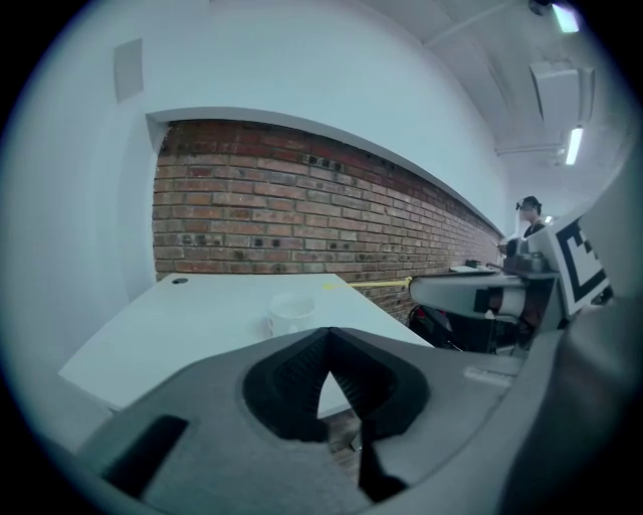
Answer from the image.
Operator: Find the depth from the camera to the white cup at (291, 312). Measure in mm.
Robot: Roughly 336 mm.
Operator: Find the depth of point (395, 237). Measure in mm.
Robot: Roughly 935 mm.
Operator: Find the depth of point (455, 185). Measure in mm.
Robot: Roughly 920 mm.
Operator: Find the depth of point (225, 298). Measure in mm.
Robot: Roughly 426 mm.
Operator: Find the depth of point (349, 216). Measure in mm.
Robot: Roughly 783 mm.
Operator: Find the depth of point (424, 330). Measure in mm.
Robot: Roughly 756 mm.
